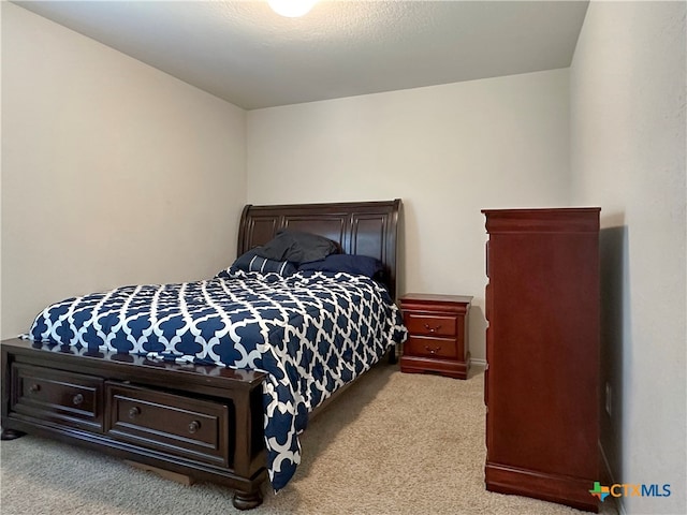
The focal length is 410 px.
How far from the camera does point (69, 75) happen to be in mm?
2654

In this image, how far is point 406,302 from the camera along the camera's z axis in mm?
3312

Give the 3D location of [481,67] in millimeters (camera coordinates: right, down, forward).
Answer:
(1097, -1515, 3262)

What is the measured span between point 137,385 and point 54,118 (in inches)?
72.9

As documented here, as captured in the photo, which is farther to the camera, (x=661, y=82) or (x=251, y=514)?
(x=251, y=514)

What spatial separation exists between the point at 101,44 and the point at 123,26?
0.37 metres

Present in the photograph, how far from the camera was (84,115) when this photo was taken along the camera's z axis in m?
2.75

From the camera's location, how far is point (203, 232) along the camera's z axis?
3818 millimetres

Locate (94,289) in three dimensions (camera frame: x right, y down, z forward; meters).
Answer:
(-1.71, 0.22, 2.82)

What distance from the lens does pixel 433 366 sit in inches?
127

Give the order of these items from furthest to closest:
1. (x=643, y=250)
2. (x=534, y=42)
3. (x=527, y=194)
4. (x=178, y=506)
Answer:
1. (x=527, y=194)
2. (x=534, y=42)
3. (x=178, y=506)
4. (x=643, y=250)

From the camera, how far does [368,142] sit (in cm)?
389

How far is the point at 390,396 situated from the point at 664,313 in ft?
6.22

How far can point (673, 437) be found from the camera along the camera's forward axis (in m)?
1.09

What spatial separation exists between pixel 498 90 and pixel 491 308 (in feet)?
8.11

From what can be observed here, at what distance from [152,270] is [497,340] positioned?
2680mm

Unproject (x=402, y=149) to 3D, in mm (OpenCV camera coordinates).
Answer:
(539, -994, 3781)

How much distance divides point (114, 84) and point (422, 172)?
2.53 m

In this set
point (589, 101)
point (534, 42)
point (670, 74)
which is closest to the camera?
point (670, 74)

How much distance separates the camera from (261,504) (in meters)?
1.64

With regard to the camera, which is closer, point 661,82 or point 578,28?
point 661,82

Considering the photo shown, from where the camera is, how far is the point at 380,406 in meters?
2.63

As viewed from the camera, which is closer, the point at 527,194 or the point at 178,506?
the point at 178,506
